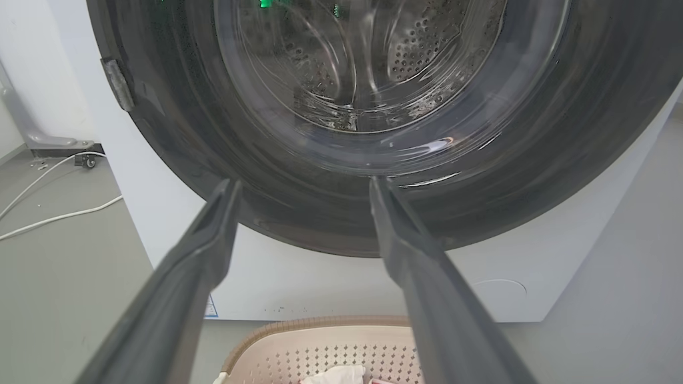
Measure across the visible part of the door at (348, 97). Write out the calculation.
Real span ≈ 48.3 cm
Opposite edges: (117, 97), (667, 97)
Span in the image = 667 − 117 = 550 px
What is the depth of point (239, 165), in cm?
34.2
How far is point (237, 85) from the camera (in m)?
0.338
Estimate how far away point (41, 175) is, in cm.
101.8
